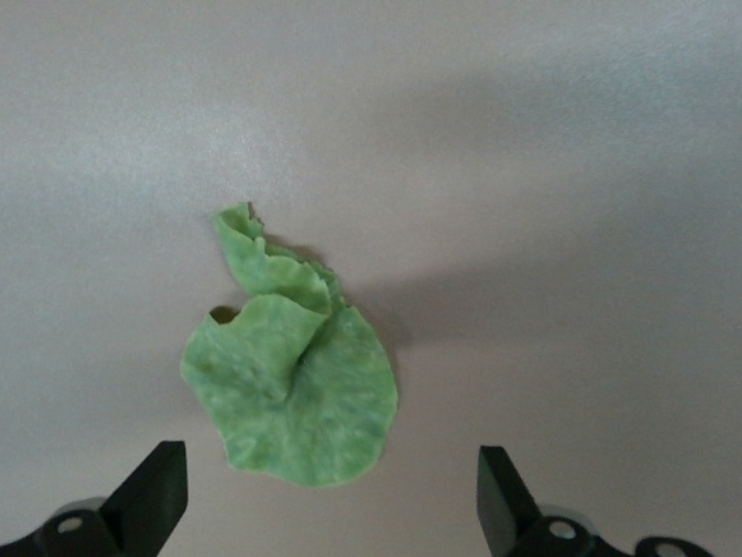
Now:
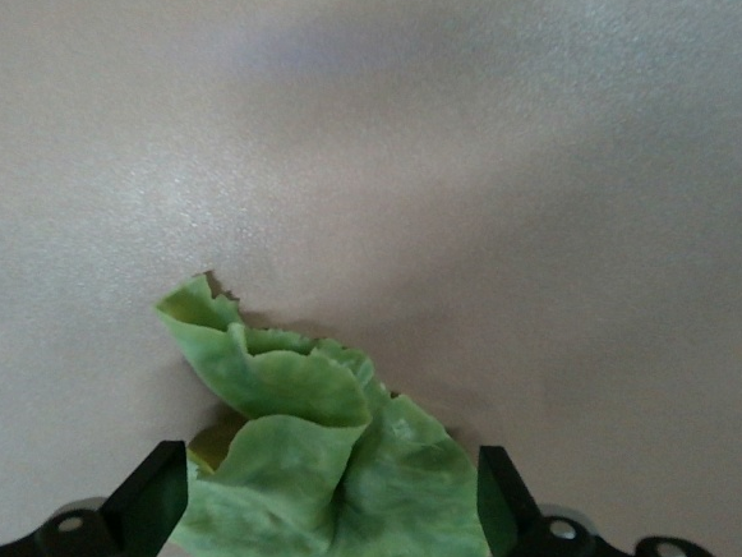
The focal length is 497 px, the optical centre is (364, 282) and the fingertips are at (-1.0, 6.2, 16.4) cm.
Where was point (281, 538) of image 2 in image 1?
[255, 387]
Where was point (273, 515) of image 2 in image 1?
[254, 368]
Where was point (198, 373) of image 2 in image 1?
[229, 265]
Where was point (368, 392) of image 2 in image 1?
[332, 300]
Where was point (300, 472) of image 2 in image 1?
[280, 336]
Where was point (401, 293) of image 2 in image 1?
[367, 242]
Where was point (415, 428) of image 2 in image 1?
[357, 330]
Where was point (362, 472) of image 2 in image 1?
[317, 352]
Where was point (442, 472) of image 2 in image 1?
[368, 364]
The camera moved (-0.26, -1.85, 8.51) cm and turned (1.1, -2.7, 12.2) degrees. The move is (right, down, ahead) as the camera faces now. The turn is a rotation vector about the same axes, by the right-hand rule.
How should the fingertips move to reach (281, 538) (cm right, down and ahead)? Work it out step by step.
Same point in image 1: (255, 387)
Lens distortion: small
Corrected for the turn = (255, 387) rotated by (-1.1, 2.7, -12.2) degrees = (304, 414)
Disparity in y = 414 − 538 = -124 px
Pixels from centre = 414 − 282 = 132 px
Depth = (focal length × move down − pixels from centre × move ahead) / disparity = (497 × (-1.85) − 132 × 8.51) / (-124) = (-919.45 − 1123.32) / (-124) = -2042.77 / (-124) = 16.5 cm
Right of the camera = (x − centre x) × depth / focal length = (281 − 364) × 16.5 / 497 = -2.8 cm
Down from the camera = (y − centre y) × depth / focal length = (538 − 282) × 16.5 / 497 = 8.5 cm
From the fingertips = (right, down, depth) − fingertips = (-2.8, 8.5, 16.5) − (-1.0, 6.2, 16.4) = (-1.8, 2.3, 0.1) cm
Would closing now pinch that exact spot? no
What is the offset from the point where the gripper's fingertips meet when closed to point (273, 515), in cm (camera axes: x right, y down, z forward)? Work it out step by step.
Same point in image 1: (254, 368)
Lens distortion: small
Corrected for the turn = (254, 368) rotated by (-1.1, 2.7, -12.2) degrees = (299, 396)
Disparity in y = 396 − 515 = -119 px
Pixels from centre = 396 − 282 = 114 px
Depth = (focal length × move down − pixels from centre × move ahead) / disparity = (497 × (-1.85) − 114 × 8.51) / (-119) = (-919.45 − 970.14) / (-119) = -1889.59 / (-119) = 15.9 cm
Right of the camera = (x − centre x) × depth / focal length = (273 − 364) × 15.9 / 497 = -2.9 cm
Down from the camera = (y − centre y) × depth / focal length = (515 − 282) × 15.9 / 497 = 7.5 cm
From the fingertips = (right, down, depth) − fingertips = (-2.9, 7.5, 15.9) − (-1.0, 6.2, 16.4) = (-1.9, 1.3, -0.5) cm
Would closing now pinch that exact spot? maybe
